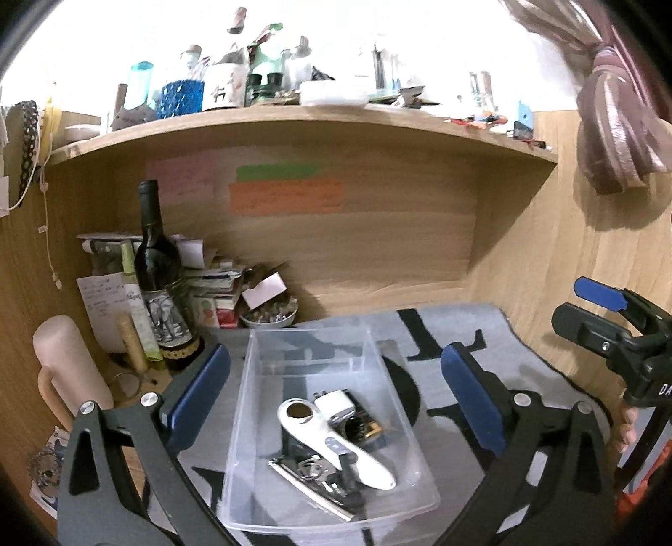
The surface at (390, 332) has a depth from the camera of 45.8 cm.
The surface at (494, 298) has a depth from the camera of 48.7 cm.
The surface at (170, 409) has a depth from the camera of 6.1 cm.
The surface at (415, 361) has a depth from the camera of 38.6 cm.
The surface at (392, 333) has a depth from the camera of 45.6 cm.
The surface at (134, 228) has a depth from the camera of 40.1 cm.
